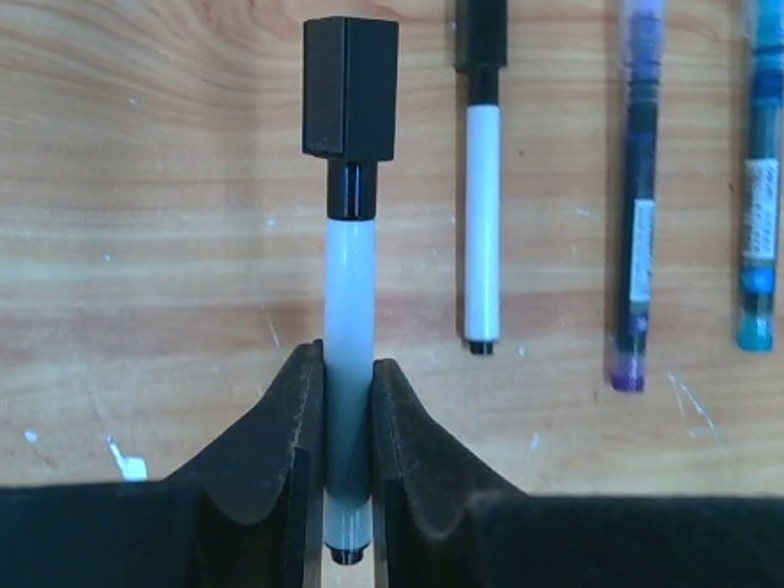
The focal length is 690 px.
### Work out how long the small black cap at (348,50) is. Report lengths in cm.
2.2 cm.

### Let me know the depth of the small black cap at (348,50). Report lengths in cm.
10.9 cm.

### How wide should I open the fingers to get around the small black cap at (348,50) in cm?
1.5 cm.

